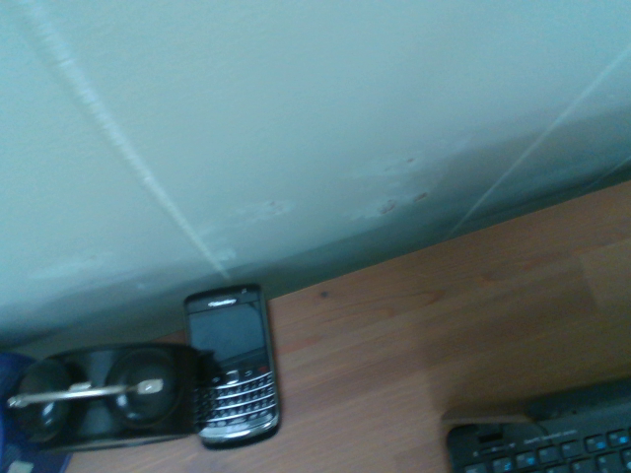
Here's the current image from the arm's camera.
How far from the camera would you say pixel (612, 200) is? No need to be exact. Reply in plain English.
44 cm.

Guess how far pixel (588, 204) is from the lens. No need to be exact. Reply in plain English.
About 44 cm from the camera.

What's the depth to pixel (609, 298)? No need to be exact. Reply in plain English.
The camera is 42 cm from pixel (609, 298).

